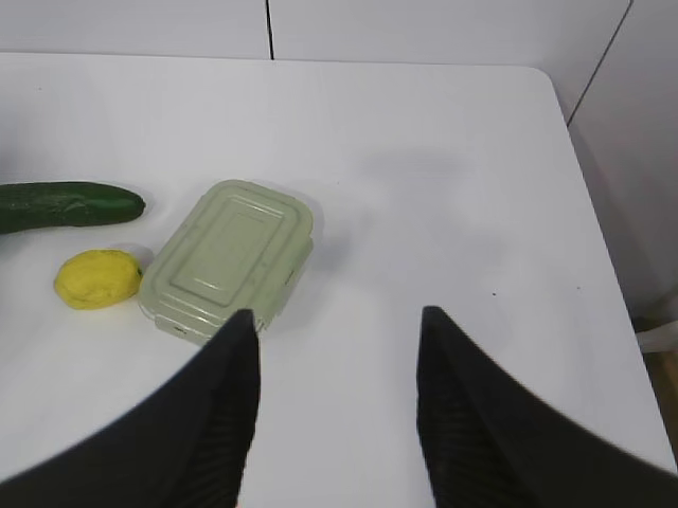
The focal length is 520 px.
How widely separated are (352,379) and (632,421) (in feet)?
0.718

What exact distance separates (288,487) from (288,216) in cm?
20.5

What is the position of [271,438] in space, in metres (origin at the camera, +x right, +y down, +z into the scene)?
(-0.052, 0.153, 0.392)

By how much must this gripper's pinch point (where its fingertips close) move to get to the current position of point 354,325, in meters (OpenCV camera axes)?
(0.012, 0.052, 0.323)

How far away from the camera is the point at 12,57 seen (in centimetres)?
62.8

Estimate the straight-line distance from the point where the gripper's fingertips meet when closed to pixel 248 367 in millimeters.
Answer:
24

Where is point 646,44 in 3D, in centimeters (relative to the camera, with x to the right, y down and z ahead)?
(36.0, -22.4, 61.8)

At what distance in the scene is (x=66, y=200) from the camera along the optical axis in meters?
0.466

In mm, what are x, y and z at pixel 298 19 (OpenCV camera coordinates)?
(-49, -245, 595)

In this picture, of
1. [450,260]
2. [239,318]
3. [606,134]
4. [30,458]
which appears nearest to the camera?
[239,318]

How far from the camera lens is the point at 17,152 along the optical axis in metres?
0.544

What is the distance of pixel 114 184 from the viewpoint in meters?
0.523

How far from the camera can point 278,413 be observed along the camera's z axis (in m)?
0.403

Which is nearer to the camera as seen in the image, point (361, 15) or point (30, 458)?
point (30, 458)

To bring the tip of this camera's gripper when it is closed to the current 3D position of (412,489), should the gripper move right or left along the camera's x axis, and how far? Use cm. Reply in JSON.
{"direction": "right", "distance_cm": 5.2}

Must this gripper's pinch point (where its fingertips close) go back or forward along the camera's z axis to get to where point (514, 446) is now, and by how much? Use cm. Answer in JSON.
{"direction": "back", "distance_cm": 5.3}

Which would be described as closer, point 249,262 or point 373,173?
point 249,262

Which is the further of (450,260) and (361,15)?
(361,15)

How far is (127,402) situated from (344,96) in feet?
1.280

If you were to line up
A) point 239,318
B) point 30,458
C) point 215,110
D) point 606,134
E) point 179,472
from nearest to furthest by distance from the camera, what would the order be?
point 179,472, point 239,318, point 30,458, point 215,110, point 606,134

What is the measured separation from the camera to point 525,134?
1.887ft

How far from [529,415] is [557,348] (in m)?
0.397

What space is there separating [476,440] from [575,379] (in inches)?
15.56

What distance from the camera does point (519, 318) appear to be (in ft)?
1.481

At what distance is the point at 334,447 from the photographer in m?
0.390

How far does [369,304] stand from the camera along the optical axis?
456 mm

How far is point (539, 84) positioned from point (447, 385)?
610mm
